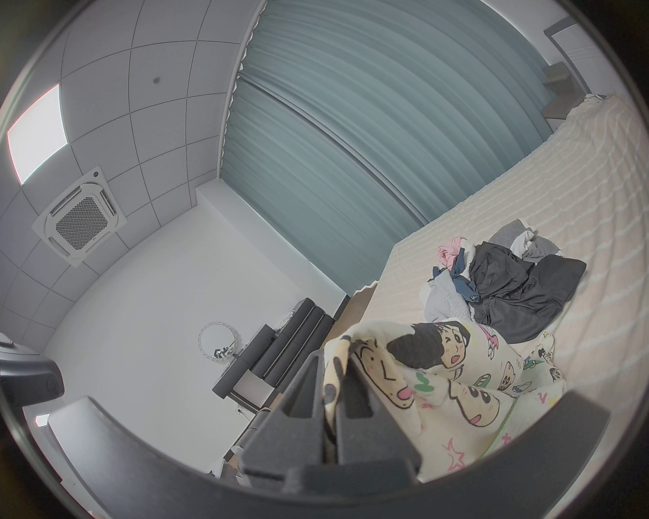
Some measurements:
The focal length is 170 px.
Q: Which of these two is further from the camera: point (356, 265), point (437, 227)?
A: Point (356, 265).
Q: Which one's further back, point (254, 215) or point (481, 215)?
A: Point (254, 215).
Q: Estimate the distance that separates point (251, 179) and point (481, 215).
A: Roughly 2.50 m.
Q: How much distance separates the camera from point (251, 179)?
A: Roughly 2.19 m.
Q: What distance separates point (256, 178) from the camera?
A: Roughly 2.14 m.
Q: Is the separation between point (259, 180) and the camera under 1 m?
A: No.
